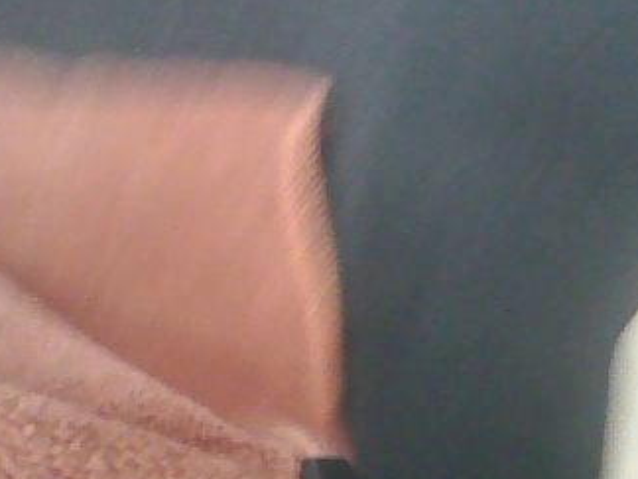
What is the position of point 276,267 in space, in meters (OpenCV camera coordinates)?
(-0.013, 0.009, 0.311)

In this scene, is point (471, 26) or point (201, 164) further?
point (471, 26)

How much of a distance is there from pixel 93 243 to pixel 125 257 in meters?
0.011

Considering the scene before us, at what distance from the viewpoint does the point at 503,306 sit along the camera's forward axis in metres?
0.320

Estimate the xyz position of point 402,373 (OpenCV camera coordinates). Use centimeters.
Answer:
(2.6, 4.2, 30.6)

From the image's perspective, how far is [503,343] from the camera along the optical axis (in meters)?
0.316

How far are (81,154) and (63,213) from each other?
0.021 metres

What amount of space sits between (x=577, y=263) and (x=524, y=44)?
0.083 m

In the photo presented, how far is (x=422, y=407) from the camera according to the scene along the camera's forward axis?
0.997ft

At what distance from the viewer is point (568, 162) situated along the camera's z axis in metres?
0.344

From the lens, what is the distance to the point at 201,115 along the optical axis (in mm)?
324

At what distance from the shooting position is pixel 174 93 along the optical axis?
326mm

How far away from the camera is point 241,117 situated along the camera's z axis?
327 millimetres

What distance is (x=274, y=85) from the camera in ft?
1.093

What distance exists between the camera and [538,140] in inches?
13.57

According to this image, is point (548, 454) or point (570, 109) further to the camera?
point (570, 109)

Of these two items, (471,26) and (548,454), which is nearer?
(548,454)

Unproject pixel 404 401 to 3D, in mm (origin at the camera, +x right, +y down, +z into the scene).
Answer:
(26, 50, 303)

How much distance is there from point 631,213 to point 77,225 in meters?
0.185

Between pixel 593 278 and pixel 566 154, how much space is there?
4.5cm

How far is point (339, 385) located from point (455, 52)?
128 mm
